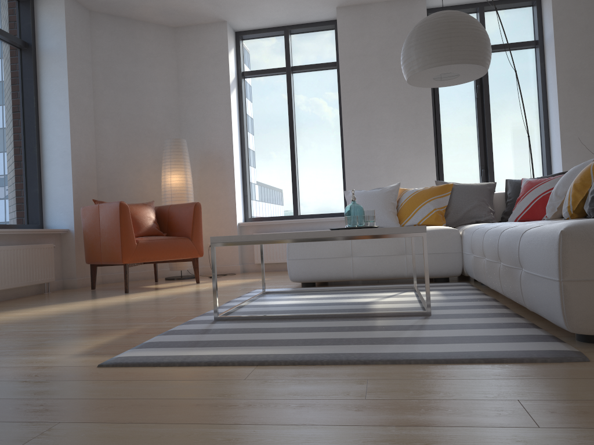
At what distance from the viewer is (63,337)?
8.07ft

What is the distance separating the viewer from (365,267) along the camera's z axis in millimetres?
3973

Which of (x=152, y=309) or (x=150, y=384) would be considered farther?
(x=152, y=309)

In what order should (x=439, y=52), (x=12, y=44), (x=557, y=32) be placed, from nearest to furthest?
(x=439, y=52) → (x=12, y=44) → (x=557, y=32)

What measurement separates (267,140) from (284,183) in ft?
1.94

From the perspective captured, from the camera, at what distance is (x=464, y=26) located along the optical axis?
3.27 m

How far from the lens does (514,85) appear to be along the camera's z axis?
6.00 meters

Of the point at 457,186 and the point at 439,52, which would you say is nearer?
the point at 439,52

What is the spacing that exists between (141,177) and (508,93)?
4366 millimetres

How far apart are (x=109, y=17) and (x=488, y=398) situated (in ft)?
19.2

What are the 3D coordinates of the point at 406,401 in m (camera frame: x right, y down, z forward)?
(0.28, 0.45, 1.31)

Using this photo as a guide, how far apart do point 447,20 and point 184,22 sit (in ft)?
12.3

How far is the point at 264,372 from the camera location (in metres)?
1.65

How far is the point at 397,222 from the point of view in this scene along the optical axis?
178 inches

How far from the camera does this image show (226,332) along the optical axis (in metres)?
2.29

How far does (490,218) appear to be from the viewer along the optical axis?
14.5 feet

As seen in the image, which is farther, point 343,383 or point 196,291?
point 196,291

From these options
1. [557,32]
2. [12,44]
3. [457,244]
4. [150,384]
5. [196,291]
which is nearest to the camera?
[150,384]

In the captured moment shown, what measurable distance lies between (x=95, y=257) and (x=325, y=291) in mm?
2318

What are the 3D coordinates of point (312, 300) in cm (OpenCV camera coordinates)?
(10, 49, 323)

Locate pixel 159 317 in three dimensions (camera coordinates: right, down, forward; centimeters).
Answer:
(-78, 54, 293)

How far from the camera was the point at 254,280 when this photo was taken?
16.6 feet

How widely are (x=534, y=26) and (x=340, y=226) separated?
3.23m
